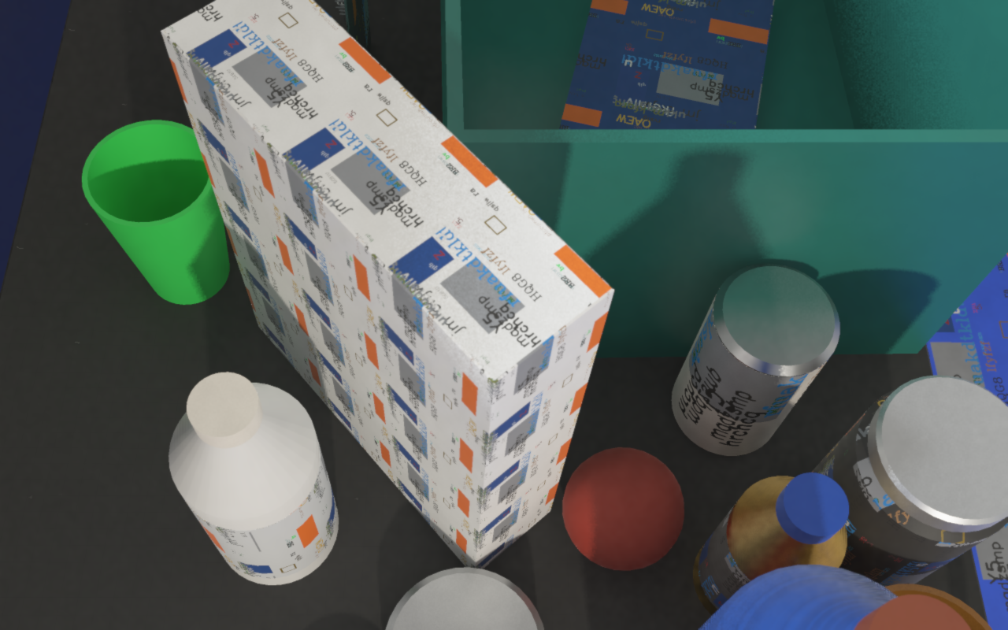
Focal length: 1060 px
The distance between the camera and the point at (996, 305) comes out to 64.2 inches.
Looking through the camera, the bottle near (255, 478) is about 18.7 inches away.
The camera is separated from the jar near (921, 478) by 18.9 inches.
Comparing how far the point at (550, 380) and the can near (754, 357) are from the camera, the nearer is the point at (550, 380).
Relative to the camera, the ball near (623, 509) sits at a depth of 21.8 inches.
